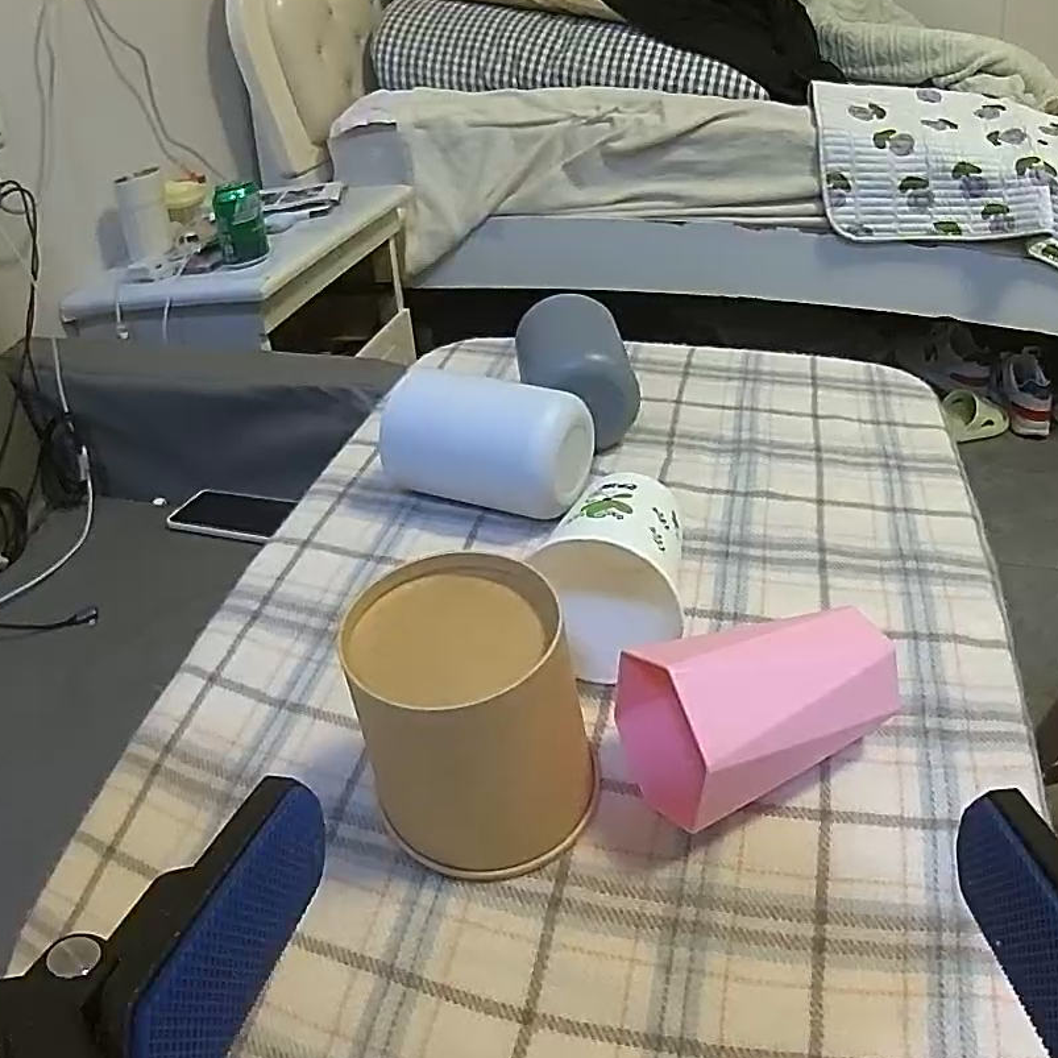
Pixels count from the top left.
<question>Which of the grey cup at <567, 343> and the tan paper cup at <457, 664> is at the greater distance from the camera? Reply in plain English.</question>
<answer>Ranking the grey cup at <567, 343> and the tan paper cup at <457, 664> by depth, the farther comes out as the grey cup.</answer>
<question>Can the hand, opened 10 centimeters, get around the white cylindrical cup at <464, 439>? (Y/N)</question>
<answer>Y</answer>
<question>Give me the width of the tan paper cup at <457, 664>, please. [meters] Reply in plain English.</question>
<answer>The true width of the tan paper cup at <457, 664> is 0.069 meters.</answer>
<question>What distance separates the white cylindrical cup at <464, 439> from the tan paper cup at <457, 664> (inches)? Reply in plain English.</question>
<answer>The white cylindrical cup at <464, 439> and the tan paper cup at <457, 664> sit about 7.6 inches from each other.</answer>
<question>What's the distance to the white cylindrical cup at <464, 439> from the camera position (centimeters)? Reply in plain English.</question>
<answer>The distance between the lens and the white cylindrical cup at <464, 439> is 40.9 centimeters.</answer>
